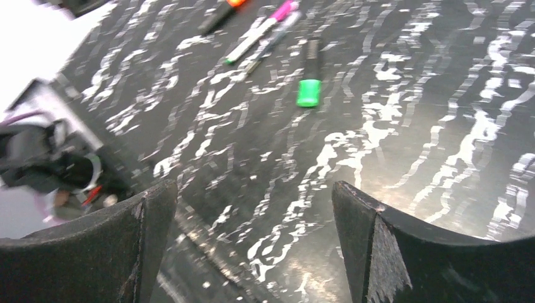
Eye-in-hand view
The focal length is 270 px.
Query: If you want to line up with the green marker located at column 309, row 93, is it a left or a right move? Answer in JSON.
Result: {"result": "right"}
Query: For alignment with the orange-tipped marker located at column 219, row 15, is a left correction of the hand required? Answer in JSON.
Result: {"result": true}
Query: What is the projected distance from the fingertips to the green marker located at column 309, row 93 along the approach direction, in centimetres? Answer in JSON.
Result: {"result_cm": 22.1}
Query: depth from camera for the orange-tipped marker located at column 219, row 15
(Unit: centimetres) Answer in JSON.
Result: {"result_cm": 46.3}
